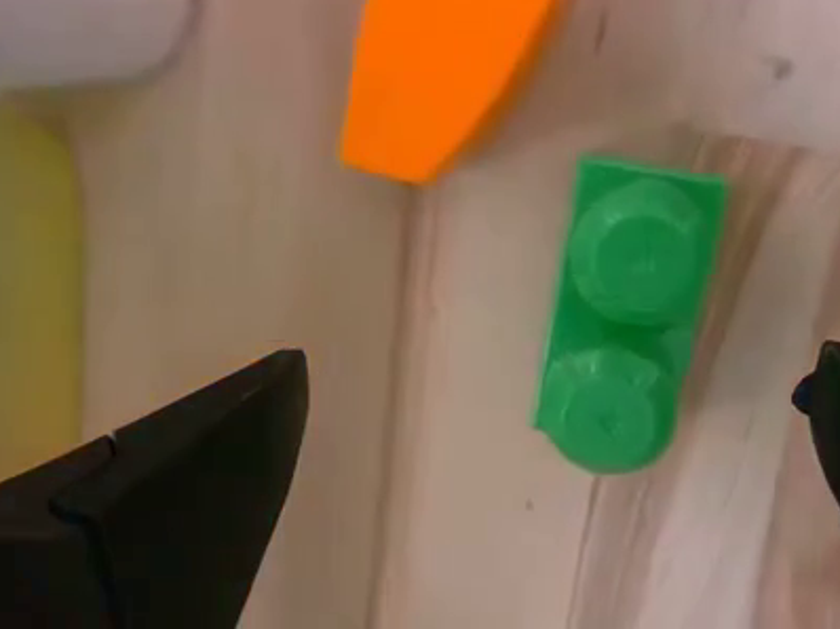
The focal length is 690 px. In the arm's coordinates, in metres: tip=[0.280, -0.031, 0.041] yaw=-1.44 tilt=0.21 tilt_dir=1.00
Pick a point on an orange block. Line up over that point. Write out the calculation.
Orange block: pixel (444, 15)
Where the gripper would land: (567, 321)
Error right in the picture ≈ -0.025 m
Error up in the picture ≈ 0.059 m
Picture right, in the arm's axes = (cos(yaw), sin(yaw)) = (cos(-1.44), sin(-1.44)) = (0.130, -0.991)
Picture up, in the arm's axes = (-sin(yaw), cos(yaw)) = (0.991, 0.130)
Move = error right * picture right + error up * picture up = -0.025 * (0.130, -0.991) + 0.059 * (0.991, 0.130) = (0.055, 0.032) m
New position = tip + move = (0.280, -0.031) + (0.055, 0.032) = (0.335, 0.001) m
Distance to move = sqrt(0.055^2 + 0.032^2) = 0.064 m
Lined up before the move (within 0.02 m)? 0.064 >= 0.02, so no
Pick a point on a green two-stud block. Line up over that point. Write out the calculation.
Green two-stud block: pixel (627, 315)
Where the gripper would land: (567, 321)
Error right in the picture ≈ 0.012 m
Error up in the picture ≈ 0.004 m
Picture right, in the arm's axes = (cos(yaw), sin(yaw)) = (cos(-1.44), sin(-1.44)) = (0.130, -0.991)
Picture up, in the arm's axes = (-sin(yaw), cos(yaw)) = (0.991, 0.130)
Move = error right * picture right + error up * picture up = 0.012 * (0.130, -0.991) + 0.004 * (0.991, 0.130) = (0.006, -0.011) m
New position = tip + move = (0.280, -0.031) + (0.006, -0.011) = (0.286, -0.042) m
Distance to move = sqrt(0.006^2 + (-0.011)^2) = 0.013 m
Lined up before the move (within 0.02 m)? 0.013 < 0.02, so yes
